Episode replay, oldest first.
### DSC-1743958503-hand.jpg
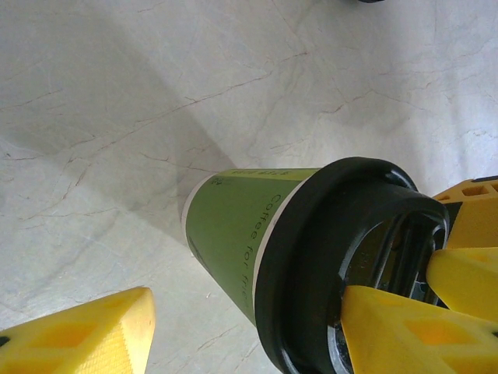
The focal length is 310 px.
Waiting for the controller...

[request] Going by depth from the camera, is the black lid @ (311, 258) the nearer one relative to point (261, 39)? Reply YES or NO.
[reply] YES
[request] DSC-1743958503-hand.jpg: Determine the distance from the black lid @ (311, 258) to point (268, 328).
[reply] 1.0 inches
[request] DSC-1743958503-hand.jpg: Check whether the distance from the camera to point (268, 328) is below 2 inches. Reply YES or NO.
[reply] NO
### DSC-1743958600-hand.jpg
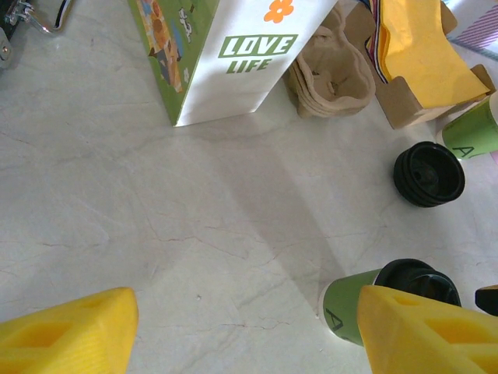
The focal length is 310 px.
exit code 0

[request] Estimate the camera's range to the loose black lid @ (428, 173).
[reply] 17.1 inches
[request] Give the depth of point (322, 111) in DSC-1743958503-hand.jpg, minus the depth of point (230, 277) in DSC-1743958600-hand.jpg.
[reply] -3.2 inches
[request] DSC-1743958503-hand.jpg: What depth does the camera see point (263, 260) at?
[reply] 3.8 inches
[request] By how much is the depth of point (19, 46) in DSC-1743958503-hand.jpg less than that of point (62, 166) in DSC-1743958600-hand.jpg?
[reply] 6.4 inches
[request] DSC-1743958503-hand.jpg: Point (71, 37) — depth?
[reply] 5.7 inches
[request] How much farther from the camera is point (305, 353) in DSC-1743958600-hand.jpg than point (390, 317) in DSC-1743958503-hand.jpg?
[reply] 10.0 inches
